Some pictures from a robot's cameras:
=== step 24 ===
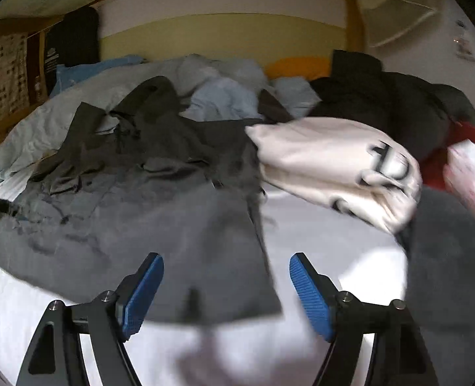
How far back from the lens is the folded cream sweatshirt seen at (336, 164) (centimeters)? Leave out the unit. 25
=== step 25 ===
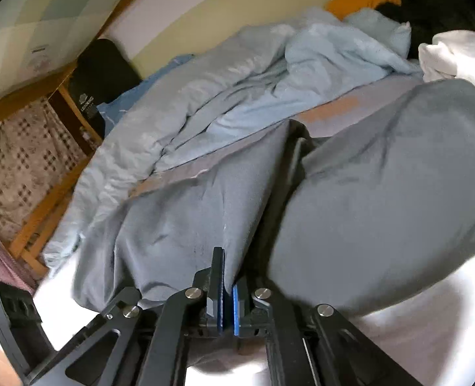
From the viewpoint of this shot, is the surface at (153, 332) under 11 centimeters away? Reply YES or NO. YES
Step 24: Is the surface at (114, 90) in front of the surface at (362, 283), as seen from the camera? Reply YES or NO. NO
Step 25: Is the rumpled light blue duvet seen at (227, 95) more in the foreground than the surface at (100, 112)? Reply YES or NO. YES
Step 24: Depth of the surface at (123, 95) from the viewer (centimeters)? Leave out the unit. 61
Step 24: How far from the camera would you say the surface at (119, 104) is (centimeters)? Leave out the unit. 55
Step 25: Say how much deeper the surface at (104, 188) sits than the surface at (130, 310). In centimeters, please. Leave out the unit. 57
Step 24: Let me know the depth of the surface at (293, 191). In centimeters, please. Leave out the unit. 31
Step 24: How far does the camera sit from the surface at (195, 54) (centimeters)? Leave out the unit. 79
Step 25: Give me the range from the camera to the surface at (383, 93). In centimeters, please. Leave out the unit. 27
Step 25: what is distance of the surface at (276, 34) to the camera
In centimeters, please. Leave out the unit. 50
